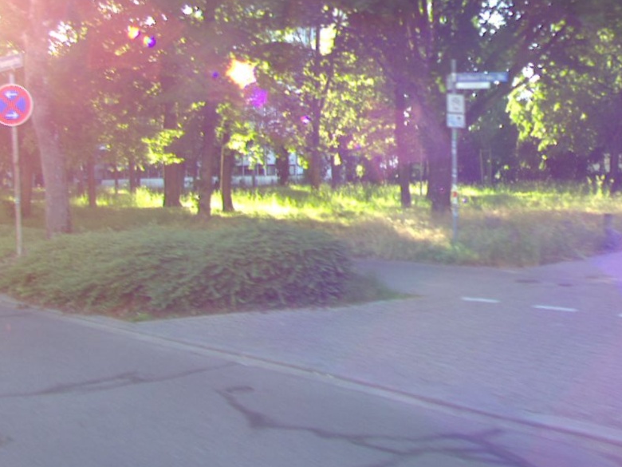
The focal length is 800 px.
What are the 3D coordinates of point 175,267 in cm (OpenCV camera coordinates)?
(-156, 37, 967)

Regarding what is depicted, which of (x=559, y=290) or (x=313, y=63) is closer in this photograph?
(x=559, y=290)

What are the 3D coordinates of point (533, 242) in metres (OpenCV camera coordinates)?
(3.39, 0.14, 11.86)

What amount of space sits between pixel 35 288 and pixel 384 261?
17.9 feet

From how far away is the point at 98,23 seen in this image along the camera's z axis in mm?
16838

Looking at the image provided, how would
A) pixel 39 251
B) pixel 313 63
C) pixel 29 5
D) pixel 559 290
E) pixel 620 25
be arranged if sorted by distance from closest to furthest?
pixel 559 290
pixel 39 251
pixel 620 25
pixel 29 5
pixel 313 63

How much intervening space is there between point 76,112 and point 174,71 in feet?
9.35

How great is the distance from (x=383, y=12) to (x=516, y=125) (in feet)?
72.0

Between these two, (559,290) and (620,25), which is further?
(620,25)

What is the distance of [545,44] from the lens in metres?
18.4

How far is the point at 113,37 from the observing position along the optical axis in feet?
68.8

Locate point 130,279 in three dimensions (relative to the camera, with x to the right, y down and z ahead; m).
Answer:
(-2.05, 0.50, 9.60)

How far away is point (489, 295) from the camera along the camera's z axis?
30.7ft

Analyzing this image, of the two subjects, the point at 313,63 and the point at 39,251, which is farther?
the point at 313,63

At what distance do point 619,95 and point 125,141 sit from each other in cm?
1900

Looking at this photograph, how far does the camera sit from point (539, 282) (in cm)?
1022

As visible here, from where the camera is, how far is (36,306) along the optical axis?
1078 centimetres

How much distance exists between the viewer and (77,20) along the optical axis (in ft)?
55.1

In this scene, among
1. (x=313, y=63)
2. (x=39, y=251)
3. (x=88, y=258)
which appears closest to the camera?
(x=88, y=258)

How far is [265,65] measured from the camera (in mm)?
20193

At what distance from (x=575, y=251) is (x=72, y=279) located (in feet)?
23.8

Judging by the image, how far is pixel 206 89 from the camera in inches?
676

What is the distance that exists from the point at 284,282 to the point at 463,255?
12.8 ft
